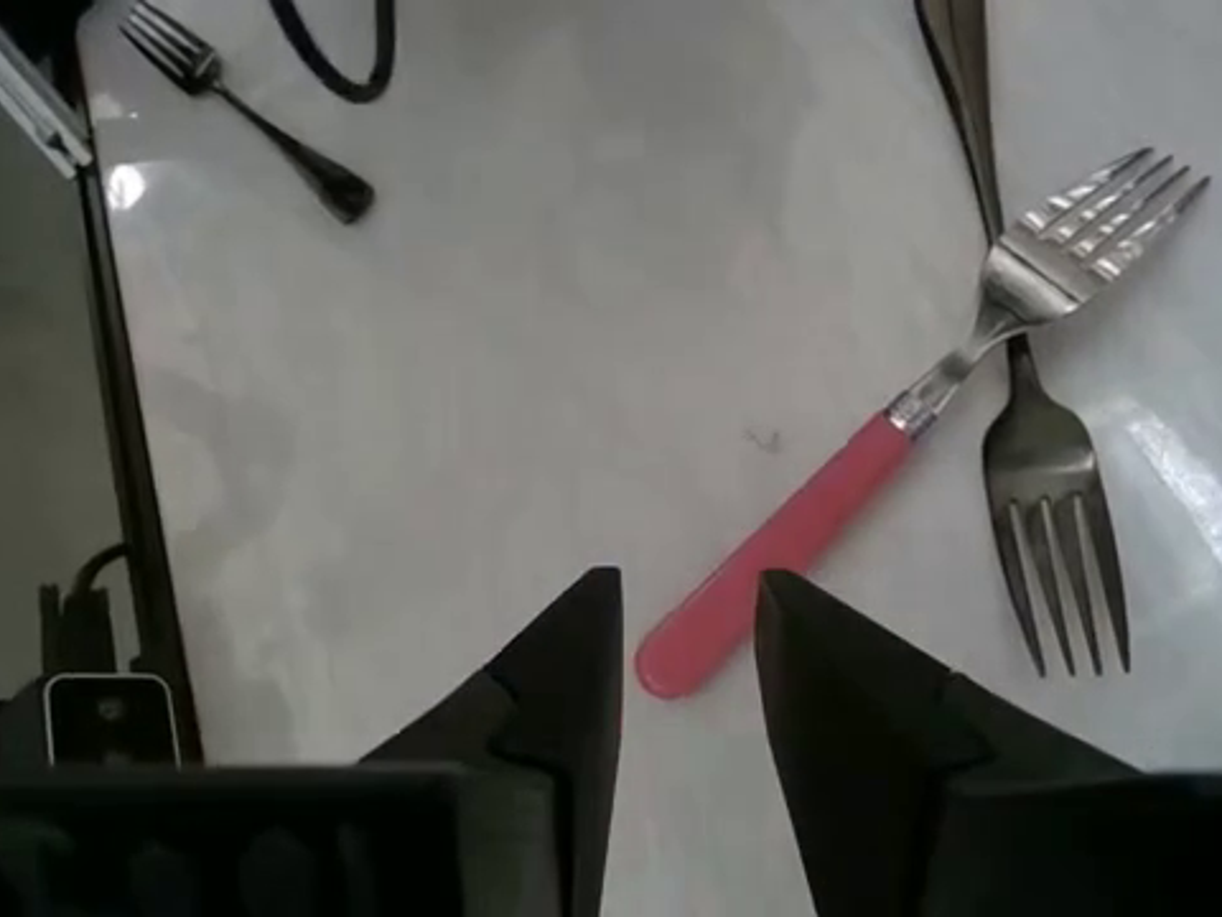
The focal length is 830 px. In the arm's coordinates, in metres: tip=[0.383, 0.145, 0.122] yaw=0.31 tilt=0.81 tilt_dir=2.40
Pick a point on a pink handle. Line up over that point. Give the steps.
Pink handle: at (701, 632)
Going straight down, the gripper lands at: (877, 669)
Gap right in the image ≈ -0.046 m
Gap up in the image ≈ 0.011 m
Image right, in the arm's axes = (cos(yaw), sin(yaw)) = (cos(0.31), sin(0.31)) = (0.952, 0.305)
Image up, in the arm's axes = (-sin(yaw), cos(yaw)) = (-0.305, 0.952)
Move = gap right × image right + gap up × image up = -0.046 × (0.952, 0.305) + 0.011 × (-0.305, 0.952) = (-0.047, -0.004) m
New position = tip + move = (0.383, 0.145) + (-0.047, -0.004) = (0.336, 0.141) m
Distance to move = √((-0.047)² + (-0.004)²) = 0.047 m
Lined up before the move (within 0.02 m)? 0.047 ≥ 0.02, so no
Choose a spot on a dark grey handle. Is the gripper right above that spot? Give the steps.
Dark grey handle: at (339, 187)
Going straight down, the gripper lands at: (877, 669)
Gap right in the image ≈ -0.190 m
Gap up in the image ≈ 0.197 m
Image right, in the arm's axes = (cos(yaw), sin(yaw)) = (cos(0.31), sin(0.31)) = (0.952, 0.305)
Image up, in the arm's axes = (-sin(yaw), cos(yaw)) = (-0.305, 0.952)
Move = gap right × image right + gap up × image up = -0.190 × (0.952, 0.305) + 0.197 × (-0.305, 0.952) = (-0.241, 0.130) m
New position = tip + move = (0.383, 0.145) + (-0.241, 0.130) = (0.142, 0.275) m
Distance to move = √((-0.241)² + 0.130²) = 0.274 m
Lined up (within 0.02 m)? 0.274 ≥ 0.02, so no
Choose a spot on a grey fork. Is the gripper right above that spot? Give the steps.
Grey fork: at (182, 54)
Going straight down, the gripper lands at: (877, 669)
Gap right in the image ≈ -0.299 m
Gap up in the image ≈ 0.306 m
Image right, in the arm's axes = (cos(yaw), sin(yaw)) = (cos(0.31), sin(0.31)) = (0.952, 0.305)
Image up, in the arm's axes = (-sin(yaw), cos(yaw)) = (-0.305, 0.952)
Move = gap right × image right + gap up × image up = -0.299 × (0.952, 0.305) + 0.306 × (-0.305, 0.952) = (-0.378, 0.200) m
New position = tip + move = (0.383, 0.145) + (-0.378, 0.200) = (0.005, 0.345) m
Distance to move = √((-0.378)² + 0.200²) = 0.428 m
Lined up (within 0.02 m)? 0.428 ≥ 0.02, so no
